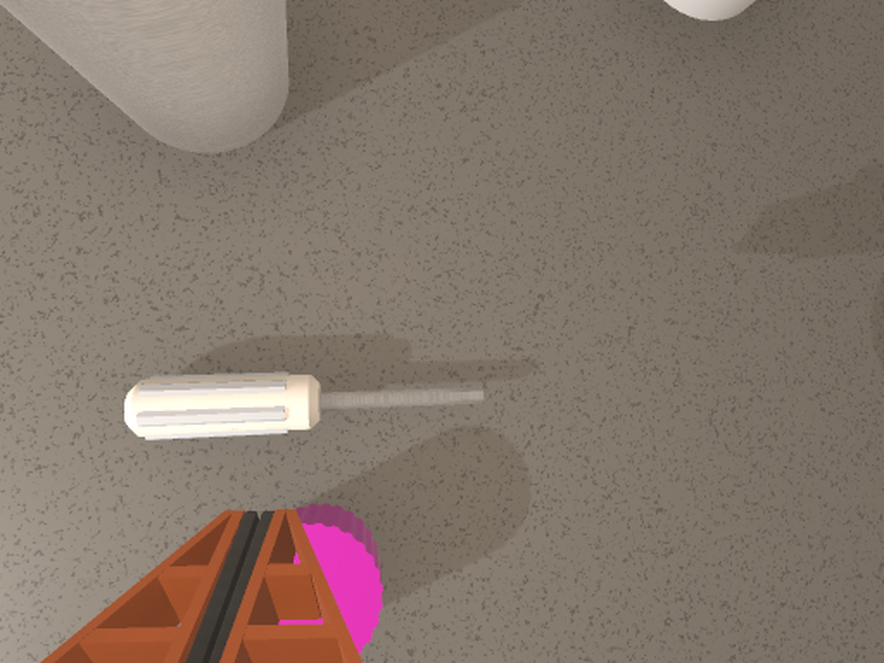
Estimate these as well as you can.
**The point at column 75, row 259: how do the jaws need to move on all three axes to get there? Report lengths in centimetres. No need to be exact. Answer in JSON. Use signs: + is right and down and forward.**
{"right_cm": -9, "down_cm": -1, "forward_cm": 10}

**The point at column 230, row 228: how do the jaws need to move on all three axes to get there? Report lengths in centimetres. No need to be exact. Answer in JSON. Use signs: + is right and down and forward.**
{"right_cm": -4, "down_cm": -2, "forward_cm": 11}

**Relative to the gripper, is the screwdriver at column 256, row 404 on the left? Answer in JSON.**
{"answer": true}

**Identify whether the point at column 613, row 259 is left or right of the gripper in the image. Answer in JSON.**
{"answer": "right"}

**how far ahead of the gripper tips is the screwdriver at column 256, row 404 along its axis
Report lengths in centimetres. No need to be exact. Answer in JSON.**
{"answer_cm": 6}

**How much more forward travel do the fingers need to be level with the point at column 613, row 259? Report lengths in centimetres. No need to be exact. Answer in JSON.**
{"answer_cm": 12}

